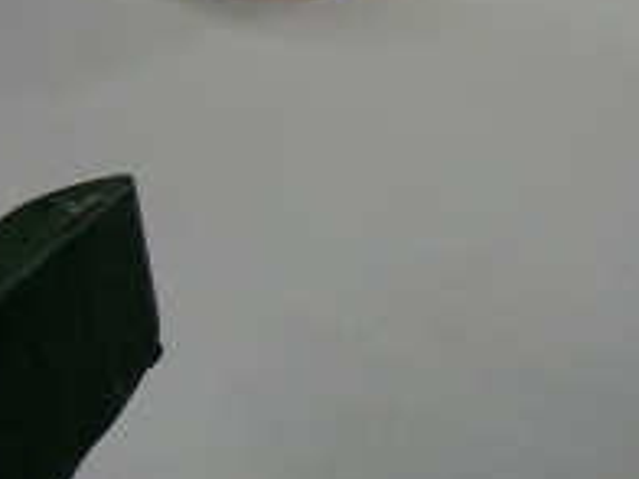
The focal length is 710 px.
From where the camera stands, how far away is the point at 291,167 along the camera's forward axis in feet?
0.74

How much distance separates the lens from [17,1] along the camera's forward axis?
33.9 cm

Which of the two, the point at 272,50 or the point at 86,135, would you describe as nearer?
the point at 86,135

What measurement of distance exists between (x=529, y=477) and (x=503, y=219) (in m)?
0.08

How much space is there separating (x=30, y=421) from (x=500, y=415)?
10.4cm

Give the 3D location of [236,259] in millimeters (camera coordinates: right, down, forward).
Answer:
(-21, 5, 197)

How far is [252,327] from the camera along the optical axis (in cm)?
17.7

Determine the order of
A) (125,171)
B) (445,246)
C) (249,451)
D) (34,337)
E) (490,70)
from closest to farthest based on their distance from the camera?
(34,337) → (249,451) → (445,246) → (125,171) → (490,70)

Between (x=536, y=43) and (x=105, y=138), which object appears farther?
(x=536, y=43)

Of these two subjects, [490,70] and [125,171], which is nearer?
[125,171]

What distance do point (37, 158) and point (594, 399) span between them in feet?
0.60

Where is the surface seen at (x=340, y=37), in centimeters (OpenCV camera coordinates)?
(0.9, -8.3, 29.1)

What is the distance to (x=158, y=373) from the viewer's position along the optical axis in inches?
6.72

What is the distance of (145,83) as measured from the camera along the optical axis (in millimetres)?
273

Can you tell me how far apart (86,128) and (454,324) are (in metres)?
0.15

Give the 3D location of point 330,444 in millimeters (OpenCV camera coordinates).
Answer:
(3, 42, 151)

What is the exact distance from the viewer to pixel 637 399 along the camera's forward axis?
0.15 metres

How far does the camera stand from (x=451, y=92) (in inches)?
9.95

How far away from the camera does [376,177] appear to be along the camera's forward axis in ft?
0.72

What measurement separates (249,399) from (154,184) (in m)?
0.09

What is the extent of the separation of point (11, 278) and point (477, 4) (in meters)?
0.28

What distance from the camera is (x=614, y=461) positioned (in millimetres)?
138

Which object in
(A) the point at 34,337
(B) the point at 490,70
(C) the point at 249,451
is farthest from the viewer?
(B) the point at 490,70
